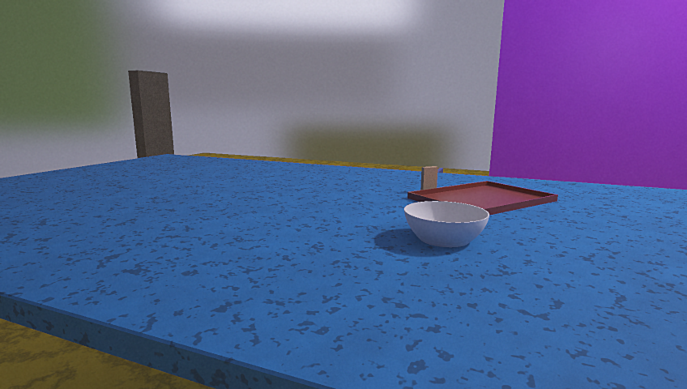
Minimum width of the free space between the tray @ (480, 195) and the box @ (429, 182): 1.3 cm
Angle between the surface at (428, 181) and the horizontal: 90°
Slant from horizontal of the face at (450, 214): 63°
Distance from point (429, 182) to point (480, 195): 10.4 cm
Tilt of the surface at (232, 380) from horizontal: 90°
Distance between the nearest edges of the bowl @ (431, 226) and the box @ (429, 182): 23.4 cm
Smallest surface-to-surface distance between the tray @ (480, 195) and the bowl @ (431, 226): 7.5 cm
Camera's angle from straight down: 77°
